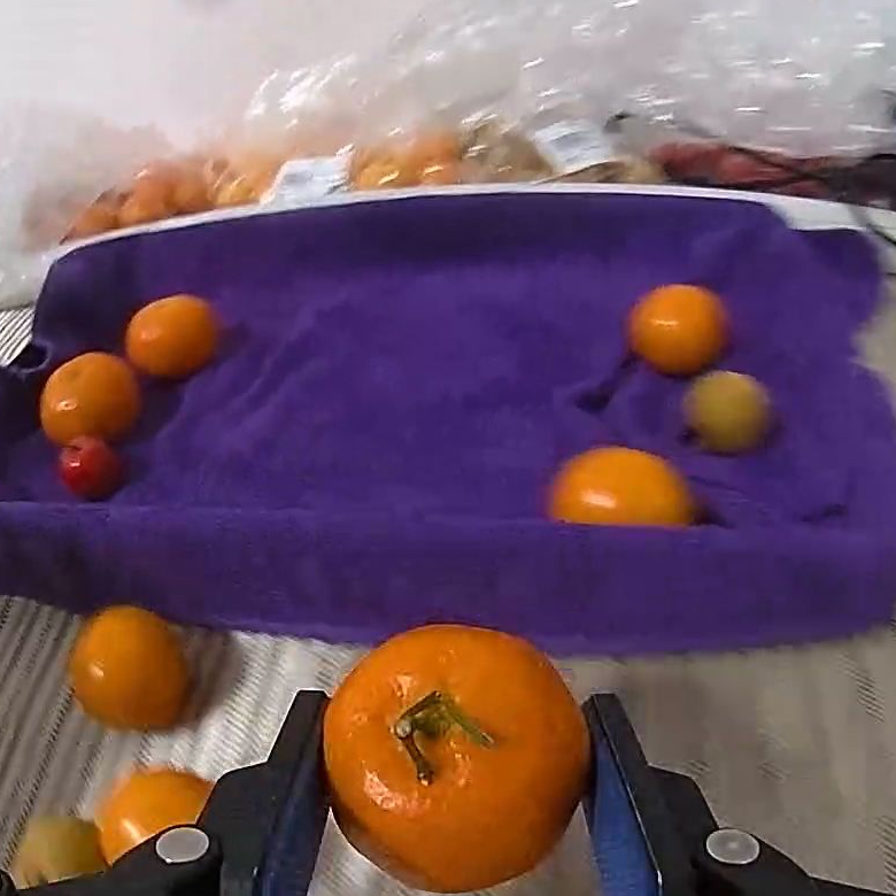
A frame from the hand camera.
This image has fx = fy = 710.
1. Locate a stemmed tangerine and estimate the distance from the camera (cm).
[456, 758], 9.5 cm
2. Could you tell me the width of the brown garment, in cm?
No brown garment in view.
